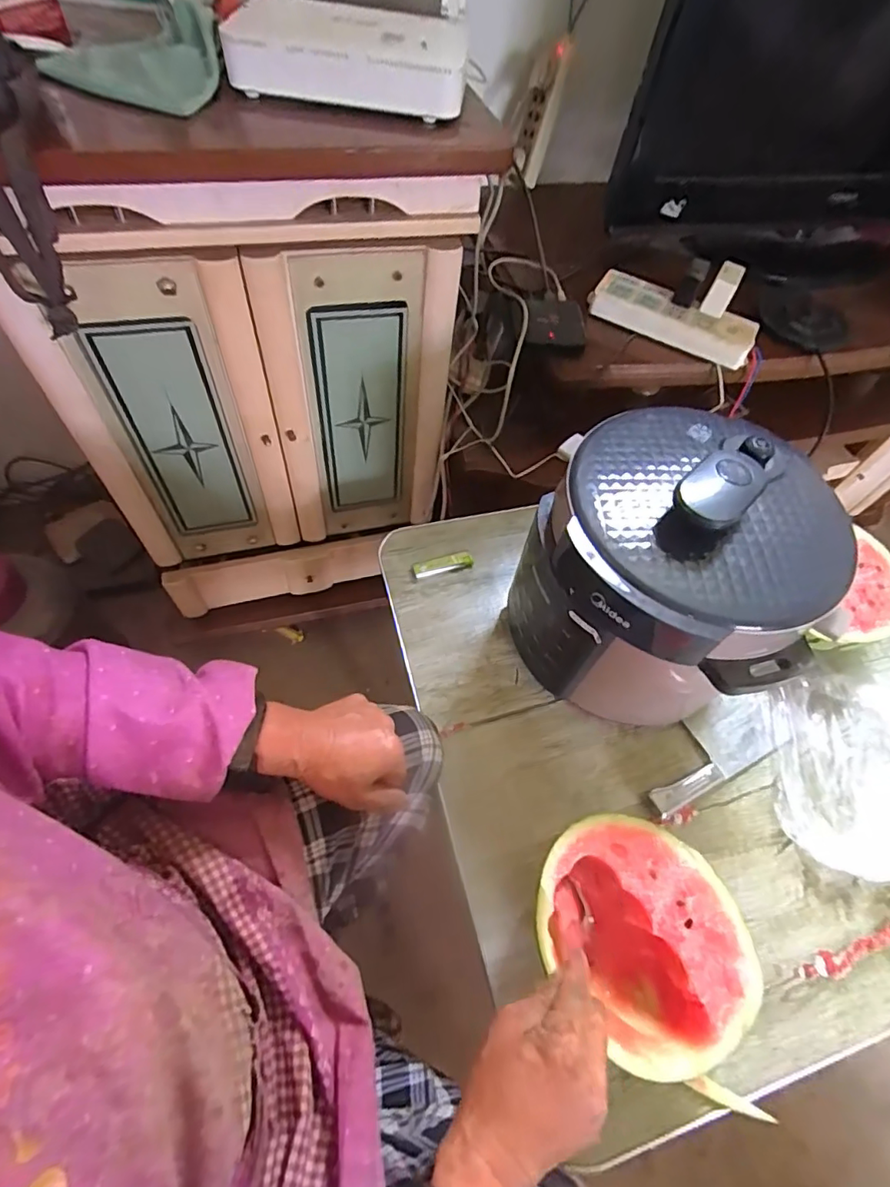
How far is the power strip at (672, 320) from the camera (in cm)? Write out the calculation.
Edge pixels: (593, 290), (751, 350)
True size ≈ 23.8 cm
Apparent size = sqrt((751 - 593)^2 + (350 - 290)^2) = 169 px
Focal length ≈ 530 px
Distance from the camera = focal length * true size / apparent size = 530 * 23.8 / 169 = 74.6 cm
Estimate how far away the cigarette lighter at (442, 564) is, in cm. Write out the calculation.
Edge pixels: (411, 572), (472, 559)
True size ≈ 8.5 cm
Apparent size = sqrt((472 - 411)^2 + (572 - 559)^2) = 62 px
Distance from the camera = focal length * true size / apparent size = 530 * 8.5 / 62 = 72.7 cm
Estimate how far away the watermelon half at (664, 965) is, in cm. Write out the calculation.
Edge pixels: (646, 820), (647, 1081)
True size ≈ 23.0 cm
Apparent size = sqrt((647 - 646)^2 + (1081 - 820)^2) = 261 px
Distance from the camera = focal length * true size / apparent size = 530 * 23.0 / 261 = 46.7 cm
